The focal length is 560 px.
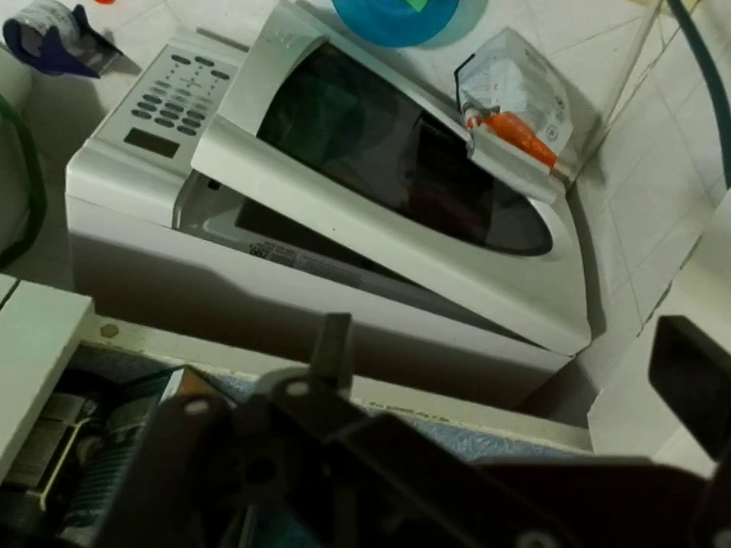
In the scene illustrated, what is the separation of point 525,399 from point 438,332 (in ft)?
0.55

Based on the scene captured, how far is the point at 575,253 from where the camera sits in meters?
0.56

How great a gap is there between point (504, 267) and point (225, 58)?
13.49 inches

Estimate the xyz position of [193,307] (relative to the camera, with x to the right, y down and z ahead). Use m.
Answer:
(-0.155, 0.031, 0.515)

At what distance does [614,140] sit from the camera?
596 mm

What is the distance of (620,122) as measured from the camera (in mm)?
595

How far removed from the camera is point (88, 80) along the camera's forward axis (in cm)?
65.2

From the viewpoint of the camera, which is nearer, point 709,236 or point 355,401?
point 709,236

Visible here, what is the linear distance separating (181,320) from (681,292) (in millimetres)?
419

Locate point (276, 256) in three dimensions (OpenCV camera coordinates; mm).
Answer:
(-72, -14, 462)

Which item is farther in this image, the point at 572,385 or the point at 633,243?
the point at 572,385

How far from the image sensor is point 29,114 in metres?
0.70

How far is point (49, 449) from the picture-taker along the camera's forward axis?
0.38 meters

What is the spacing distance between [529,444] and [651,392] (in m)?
0.12

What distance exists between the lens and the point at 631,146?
56.5 cm

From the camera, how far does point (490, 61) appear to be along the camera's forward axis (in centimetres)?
53.4

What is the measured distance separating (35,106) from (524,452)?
2.201ft

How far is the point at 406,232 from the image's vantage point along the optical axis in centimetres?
44.4

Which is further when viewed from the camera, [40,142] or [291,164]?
[40,142]

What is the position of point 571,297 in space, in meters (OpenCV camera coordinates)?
(0.194, 0.023, 0.517)

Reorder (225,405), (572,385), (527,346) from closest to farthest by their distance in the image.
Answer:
1. (225,405)
2. (527,346)
3. (572,385)

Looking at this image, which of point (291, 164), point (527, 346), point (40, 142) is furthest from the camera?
point (40, 142)

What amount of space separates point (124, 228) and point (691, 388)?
41.5cm
